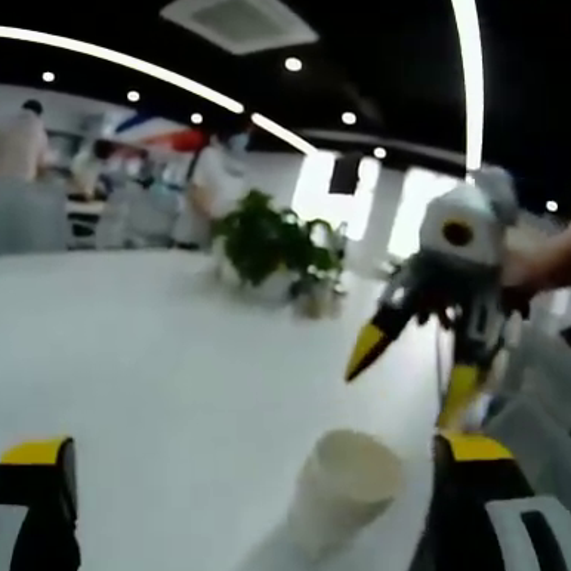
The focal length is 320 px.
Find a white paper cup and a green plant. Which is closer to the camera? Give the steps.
White paper cup: at (343, 453), depth ≈ 21.5 cm
Green plant: at (268, 238), depth ≈ 79.4 cm
Comparison: 21.5 < 79.4
Closer: white paper cup
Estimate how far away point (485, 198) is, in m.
0.186
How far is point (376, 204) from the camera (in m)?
4.944
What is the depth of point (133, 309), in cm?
65.6
